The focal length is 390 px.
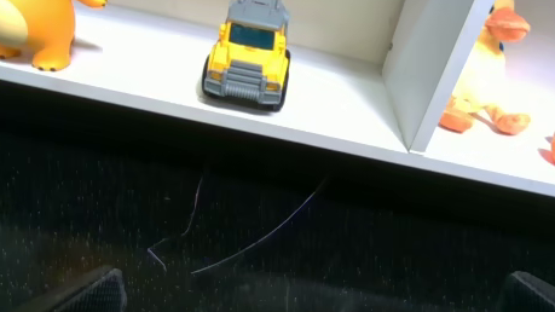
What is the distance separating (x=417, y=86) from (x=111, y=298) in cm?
27.9

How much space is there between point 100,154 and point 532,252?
0.424m

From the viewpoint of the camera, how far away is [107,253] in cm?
27.8

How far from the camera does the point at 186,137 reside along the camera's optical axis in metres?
0.425

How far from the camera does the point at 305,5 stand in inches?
17.03

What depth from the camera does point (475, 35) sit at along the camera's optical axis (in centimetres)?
25.2

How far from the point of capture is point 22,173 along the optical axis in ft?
1.088

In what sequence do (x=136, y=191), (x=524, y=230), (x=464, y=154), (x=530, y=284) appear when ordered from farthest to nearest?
1. (x=524, y=230)
2. (x=136, y=191)
3. (x=464, y=154)
4. (x=530, y=284)

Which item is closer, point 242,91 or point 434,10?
point 242,91

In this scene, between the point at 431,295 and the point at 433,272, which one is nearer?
the point at 431,295

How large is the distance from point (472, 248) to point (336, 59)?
0.240 metres

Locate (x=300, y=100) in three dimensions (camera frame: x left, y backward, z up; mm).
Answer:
(-20, -335, 46)

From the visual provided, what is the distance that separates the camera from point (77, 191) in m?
0.325

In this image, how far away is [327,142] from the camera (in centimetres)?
29.7

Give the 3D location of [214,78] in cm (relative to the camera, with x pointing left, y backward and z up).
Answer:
(4.4, -28.4, 5.5)

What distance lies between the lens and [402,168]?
0.345 metres

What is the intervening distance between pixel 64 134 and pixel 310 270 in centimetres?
27.3

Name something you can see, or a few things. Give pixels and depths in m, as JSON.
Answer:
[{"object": "truck", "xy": [249, 64], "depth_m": 0.277}]
